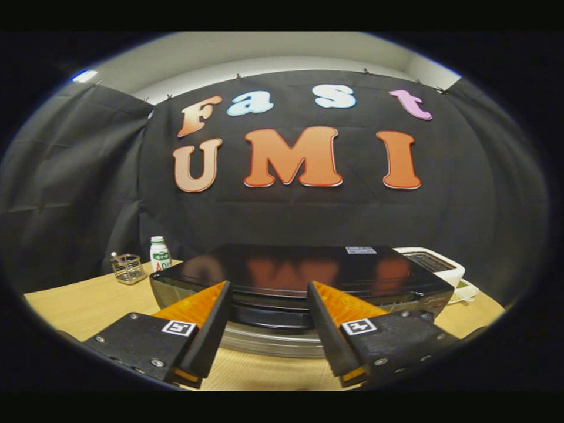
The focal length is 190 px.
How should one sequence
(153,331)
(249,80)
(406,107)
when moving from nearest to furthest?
1. (153,331)
2. (406,107)
3. (249,80)

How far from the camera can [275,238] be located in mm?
819

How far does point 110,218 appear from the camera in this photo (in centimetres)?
84.9

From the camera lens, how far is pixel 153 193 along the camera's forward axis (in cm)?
100.5

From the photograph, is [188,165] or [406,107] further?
[188,165]

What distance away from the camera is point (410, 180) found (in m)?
0.668

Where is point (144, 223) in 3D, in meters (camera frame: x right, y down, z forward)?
(-0.911, 0.082, 1.039)

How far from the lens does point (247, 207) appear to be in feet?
2.768

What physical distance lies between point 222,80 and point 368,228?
126.1 cm

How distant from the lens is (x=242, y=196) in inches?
33.31

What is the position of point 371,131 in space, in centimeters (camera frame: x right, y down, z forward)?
(38.6, -39.7, 69.6)

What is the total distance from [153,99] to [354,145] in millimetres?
1533

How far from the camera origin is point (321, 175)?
755 mm

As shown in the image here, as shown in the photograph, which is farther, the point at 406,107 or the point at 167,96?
the point at 167,96

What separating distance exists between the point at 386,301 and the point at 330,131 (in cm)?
76.2

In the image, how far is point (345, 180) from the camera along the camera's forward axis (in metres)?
0.734

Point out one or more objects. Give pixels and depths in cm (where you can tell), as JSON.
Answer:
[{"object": "small wire basket", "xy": [127, 268]}, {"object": "white bottle", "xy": [160, 254], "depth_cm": 51.5}, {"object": "white appliance", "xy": [433, 262]}, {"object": "silvery band", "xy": [266, 342]}, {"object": "wooden table", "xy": [83, 305]}, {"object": "toaster oven", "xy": [301, 276]}]

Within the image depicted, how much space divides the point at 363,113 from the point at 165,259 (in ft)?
3.372
